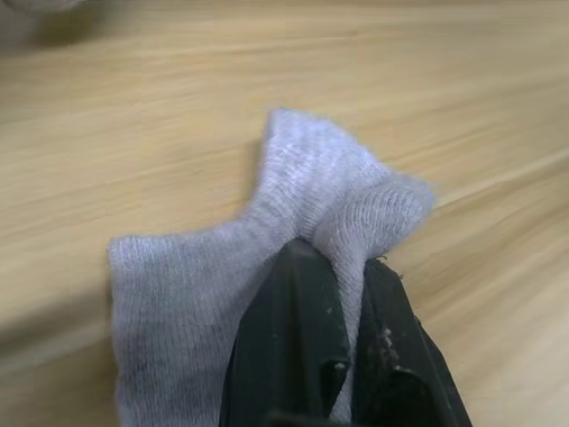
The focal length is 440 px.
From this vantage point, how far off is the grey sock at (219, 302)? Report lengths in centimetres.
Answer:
approx. 8.9 cm
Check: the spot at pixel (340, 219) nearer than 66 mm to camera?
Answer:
no
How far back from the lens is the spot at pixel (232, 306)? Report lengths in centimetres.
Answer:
approx. 8.9 cm
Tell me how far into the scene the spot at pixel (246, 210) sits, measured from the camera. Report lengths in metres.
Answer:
approx. 0.104 m
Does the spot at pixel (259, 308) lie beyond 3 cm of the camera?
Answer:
yes
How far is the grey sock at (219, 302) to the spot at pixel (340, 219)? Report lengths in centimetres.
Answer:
approx. 3.0 cm
